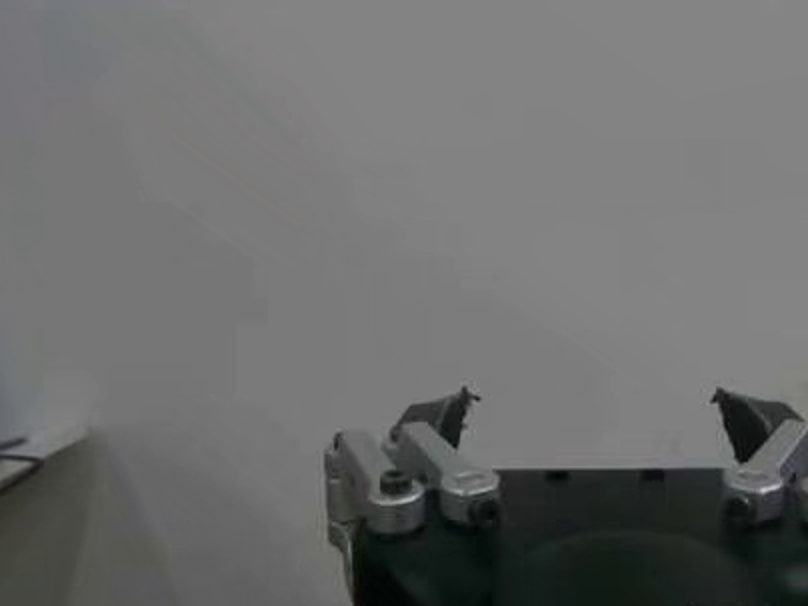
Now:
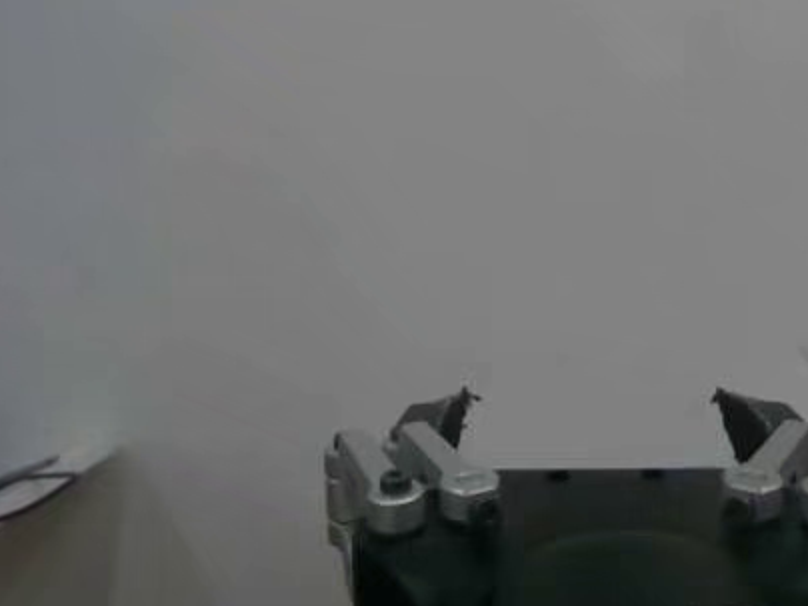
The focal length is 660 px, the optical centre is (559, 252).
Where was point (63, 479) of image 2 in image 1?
[27, 462]
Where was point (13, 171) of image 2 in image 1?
[5, 148]
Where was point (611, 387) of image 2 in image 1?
[588, 411]
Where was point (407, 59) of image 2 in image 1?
[406, 65]
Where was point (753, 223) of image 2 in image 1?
[744, 256]
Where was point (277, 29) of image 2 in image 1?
[278, 26]
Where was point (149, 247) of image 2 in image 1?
[134, 234]
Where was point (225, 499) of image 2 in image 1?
[191, 493]
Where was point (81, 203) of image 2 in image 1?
[70, 185]
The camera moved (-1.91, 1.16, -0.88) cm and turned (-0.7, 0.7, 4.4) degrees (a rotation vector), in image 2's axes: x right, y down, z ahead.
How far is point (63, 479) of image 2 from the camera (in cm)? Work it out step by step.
In image 1: (27, 462)
Lens distortion: small
Without the rotation = (27, 462) rotated by (0.7, -0.7, -4.4) degrees = (33, 496)
Disparity in x = 33 − 63 = -30 px
Pixels from centre = 33 − 559 = -526 px
Depth = (focal length × move right − pixels from centre × move ahead) ÷ disparity = (660 × (-1.91) − (-526) × (-0.88)) ÷ (-30) = (-1260.6 − 462.88) ÷ (-30) = -1723.48 ÷ (-30) = 57.4 cm
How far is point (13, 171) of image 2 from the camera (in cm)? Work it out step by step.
In image 1: (5, 148)
Lens distortion: too large to triangulate
Estimated depth ≈ 61.6 cm
